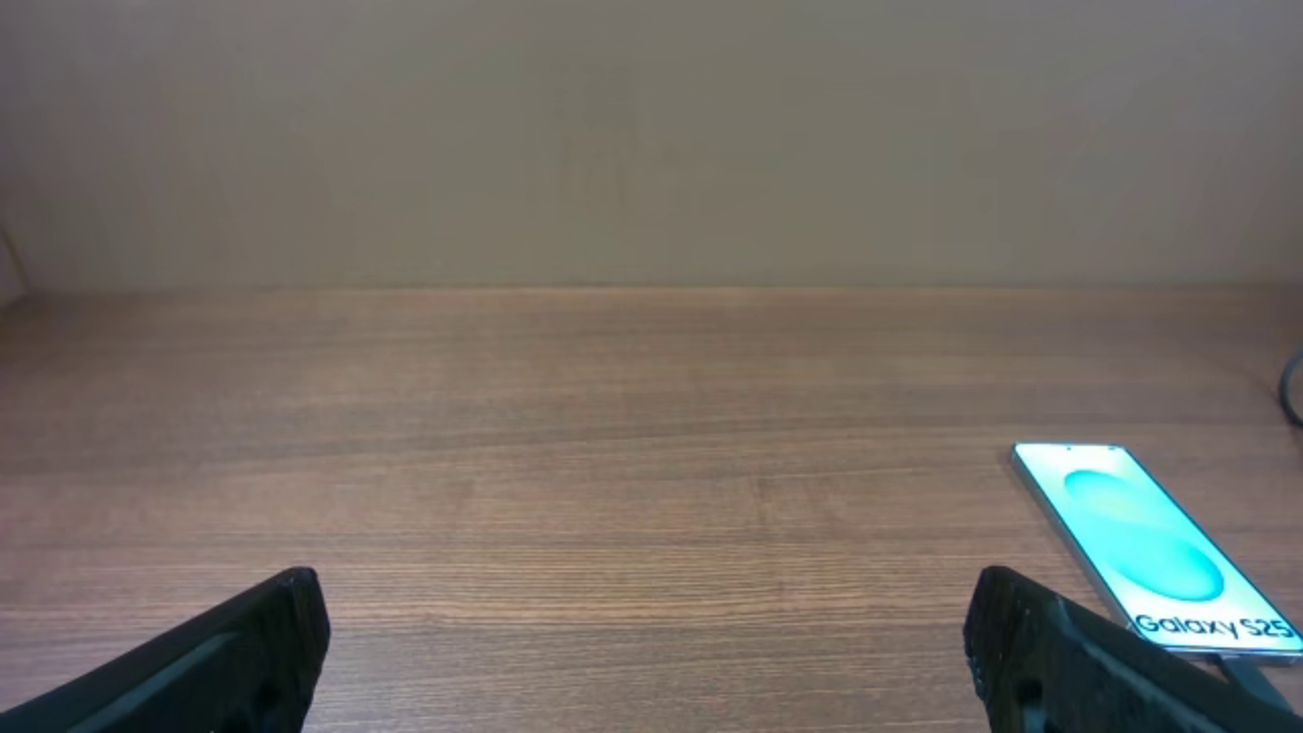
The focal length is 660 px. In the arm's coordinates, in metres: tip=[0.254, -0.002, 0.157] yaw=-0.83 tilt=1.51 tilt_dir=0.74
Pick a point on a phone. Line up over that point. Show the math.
Phone: at (1169, 579)
Spot straight below the gripper: below the image
Gap right in the image ≈ 0.250 m
Gap up in the image ≈ 0.158 m
Image right, in the arm's axes = (cos(yaw), sin(yaw)) = (cos(-0.83), sin(-0.83)) = (0.675, -0.738)
Image up, in the arm's axes = (-sin(yaw), cos(yaw)) = (0.738, 0.675)
Move = gap right × image right + gap up × image up = 0.250 × (0.675, -0.738) + 0.158 × (0.738, 0.675) = (0.285, -0.078) m
New position = tip + move = (0.254, -0.002) + (0.285, -0.078) = (0.539, -0.080) m
Distance to move = √(0.285² + (-0.078)²) = 0.295 m
Lined up already (within 0.02 m)? 0.295 ≥ 0.02, so no
